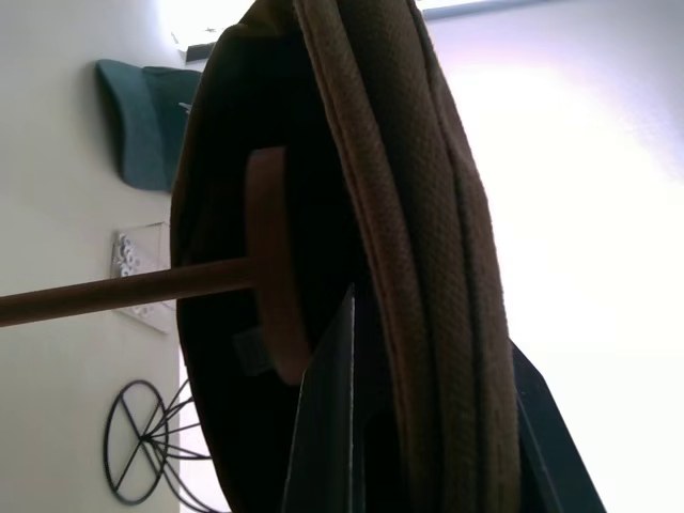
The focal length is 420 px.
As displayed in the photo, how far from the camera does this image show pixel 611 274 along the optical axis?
69.5 centimetres

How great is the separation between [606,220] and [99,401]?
2.624 feet

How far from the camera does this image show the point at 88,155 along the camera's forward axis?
468 millimetres

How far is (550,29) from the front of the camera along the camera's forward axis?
883 mm

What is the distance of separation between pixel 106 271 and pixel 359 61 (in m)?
0.484

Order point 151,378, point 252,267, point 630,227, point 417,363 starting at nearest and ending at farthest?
1. point 417,363
2. point 252,267
3. point 151,378
4. point 630,227

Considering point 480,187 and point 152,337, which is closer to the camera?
point 480,187

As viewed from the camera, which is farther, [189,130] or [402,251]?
[189,130]

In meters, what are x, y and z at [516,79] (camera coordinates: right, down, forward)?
(0.368, -0.363, 0.858)

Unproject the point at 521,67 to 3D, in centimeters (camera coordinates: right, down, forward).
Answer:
(37.9, -39.0, 86.4)

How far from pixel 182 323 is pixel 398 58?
0.397 feet

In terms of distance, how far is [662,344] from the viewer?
2.109 ft

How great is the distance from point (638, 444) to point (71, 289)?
76.8 centimetres

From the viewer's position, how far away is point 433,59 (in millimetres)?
68

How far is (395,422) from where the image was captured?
2.42 inches

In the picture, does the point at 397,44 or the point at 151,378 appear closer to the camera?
the point at 397,44

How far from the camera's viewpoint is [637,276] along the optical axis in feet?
2.252

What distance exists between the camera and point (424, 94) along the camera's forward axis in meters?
0.062

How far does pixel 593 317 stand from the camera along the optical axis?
26.95 inches

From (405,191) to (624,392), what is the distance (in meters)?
0.760

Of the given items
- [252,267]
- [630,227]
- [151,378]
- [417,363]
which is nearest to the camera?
[417,363]

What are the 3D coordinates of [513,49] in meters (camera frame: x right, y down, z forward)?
(0.371, -0.436, 0.880)
